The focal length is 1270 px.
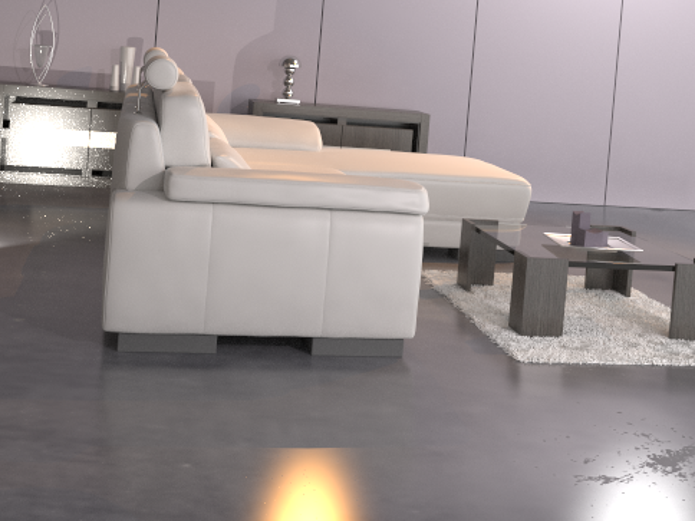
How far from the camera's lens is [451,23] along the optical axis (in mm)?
8074

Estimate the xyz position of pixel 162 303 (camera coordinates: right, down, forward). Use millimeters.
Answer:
(-531, 119, 3825)

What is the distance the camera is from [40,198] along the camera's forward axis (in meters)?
6.90

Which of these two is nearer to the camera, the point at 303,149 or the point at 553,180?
the point at 303,149

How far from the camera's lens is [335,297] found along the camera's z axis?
12.8 ft

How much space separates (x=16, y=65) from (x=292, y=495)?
5.53m

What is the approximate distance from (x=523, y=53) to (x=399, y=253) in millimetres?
4577

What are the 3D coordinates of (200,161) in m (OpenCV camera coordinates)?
(-0.46, -0.31, 4.03)

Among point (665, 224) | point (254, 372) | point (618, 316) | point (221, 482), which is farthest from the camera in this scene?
point (665, 224)

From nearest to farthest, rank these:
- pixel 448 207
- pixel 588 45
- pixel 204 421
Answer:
pixel 204 421
pixel 448 207
pixel 588 45

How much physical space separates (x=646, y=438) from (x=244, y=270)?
4.17ft

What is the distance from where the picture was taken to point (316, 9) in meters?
7.92

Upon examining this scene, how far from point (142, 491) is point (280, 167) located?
9.28 ft

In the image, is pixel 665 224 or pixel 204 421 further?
pixel 665 224

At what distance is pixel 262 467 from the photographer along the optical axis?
9.66 ft

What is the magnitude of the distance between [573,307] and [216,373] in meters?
1.71

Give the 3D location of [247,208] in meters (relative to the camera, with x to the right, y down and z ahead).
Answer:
(-0.29, -0.16, 3.84)

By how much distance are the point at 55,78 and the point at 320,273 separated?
4374 millimetres

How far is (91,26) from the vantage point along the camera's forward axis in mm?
7739

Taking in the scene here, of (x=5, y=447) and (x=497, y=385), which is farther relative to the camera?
(x=497, y=385)

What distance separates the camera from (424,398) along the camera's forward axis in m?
3.57

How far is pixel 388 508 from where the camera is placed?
108 inches

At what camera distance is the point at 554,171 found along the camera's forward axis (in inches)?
329
